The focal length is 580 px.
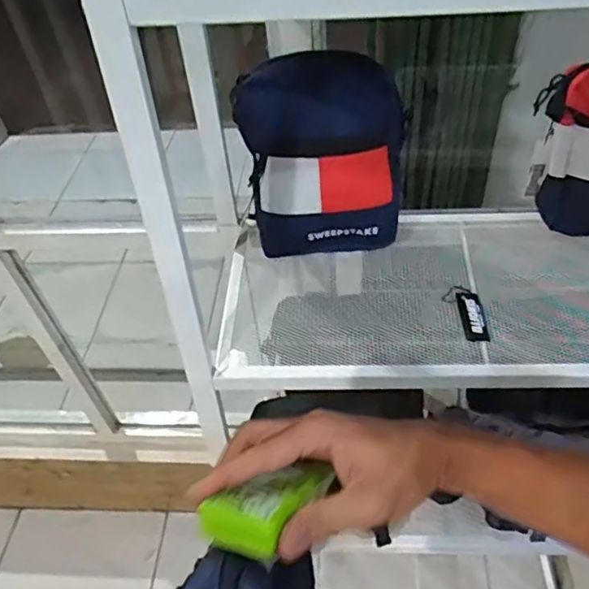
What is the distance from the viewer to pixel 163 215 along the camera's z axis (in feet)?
1.473

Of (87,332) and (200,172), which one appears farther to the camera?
(87,332)

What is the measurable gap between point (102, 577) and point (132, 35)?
137.3cm

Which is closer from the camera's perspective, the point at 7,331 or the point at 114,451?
the point at 114,451

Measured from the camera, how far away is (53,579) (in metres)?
1.384

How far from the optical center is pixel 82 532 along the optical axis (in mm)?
1440

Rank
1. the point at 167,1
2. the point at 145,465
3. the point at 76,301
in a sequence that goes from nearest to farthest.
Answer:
the point at 167,1 < the point at 145,465 < the point at 76,301

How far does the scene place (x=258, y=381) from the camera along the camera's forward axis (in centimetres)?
56.5

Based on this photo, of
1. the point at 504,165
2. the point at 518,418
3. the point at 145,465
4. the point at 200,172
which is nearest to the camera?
the point at 200,172

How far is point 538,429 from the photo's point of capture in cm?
75.6

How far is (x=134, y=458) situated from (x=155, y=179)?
100.7 centimetres

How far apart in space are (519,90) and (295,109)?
24.83 inches

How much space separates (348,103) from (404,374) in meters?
0.281

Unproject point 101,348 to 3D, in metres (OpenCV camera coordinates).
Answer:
(-0.650, 0.181, 1.947)

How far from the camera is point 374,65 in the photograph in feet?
1.923

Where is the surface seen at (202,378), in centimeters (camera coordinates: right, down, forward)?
(-9.1, 8.4, 57.4)

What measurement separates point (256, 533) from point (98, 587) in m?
1.273

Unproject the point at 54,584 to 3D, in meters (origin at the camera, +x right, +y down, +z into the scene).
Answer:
(-0.574, 0.692, 1.379)

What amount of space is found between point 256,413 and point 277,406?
0.092ft

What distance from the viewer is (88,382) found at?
116.5 cm

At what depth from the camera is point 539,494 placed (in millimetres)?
366

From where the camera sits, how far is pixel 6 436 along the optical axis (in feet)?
4.361

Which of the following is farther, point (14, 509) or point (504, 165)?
point (14, 509)
